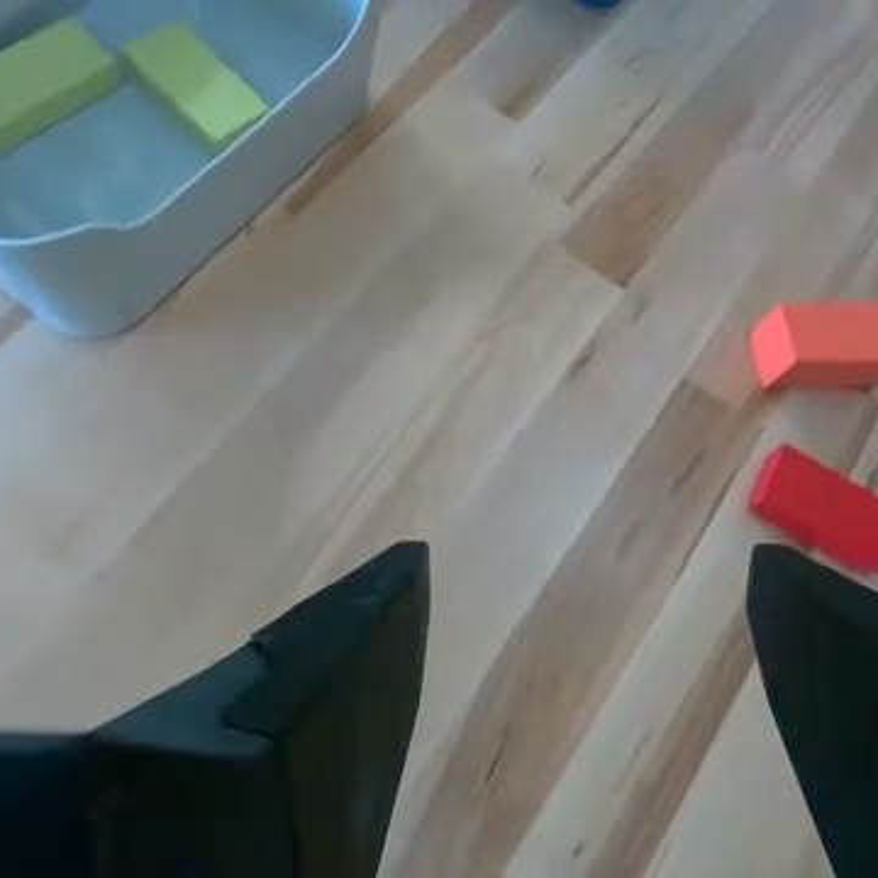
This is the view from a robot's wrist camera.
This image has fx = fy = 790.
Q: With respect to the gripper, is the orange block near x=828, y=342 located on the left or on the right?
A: right
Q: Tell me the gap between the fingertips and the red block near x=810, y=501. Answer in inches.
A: 9.7
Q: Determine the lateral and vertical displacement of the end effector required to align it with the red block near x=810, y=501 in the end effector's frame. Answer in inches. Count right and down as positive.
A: 4.2, 3.1
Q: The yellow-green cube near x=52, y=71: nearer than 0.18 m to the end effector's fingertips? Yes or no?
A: No
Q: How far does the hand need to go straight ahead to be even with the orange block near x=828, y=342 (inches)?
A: 9.4
